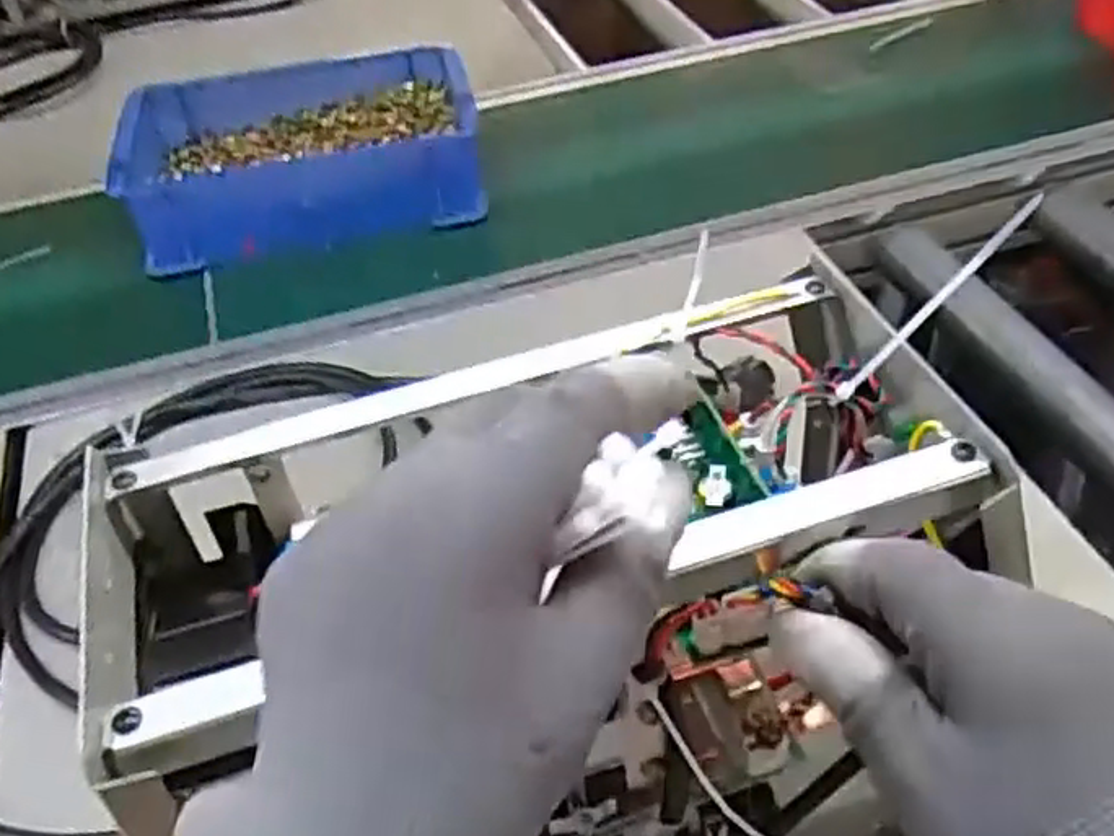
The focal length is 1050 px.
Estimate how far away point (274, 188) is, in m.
0.880
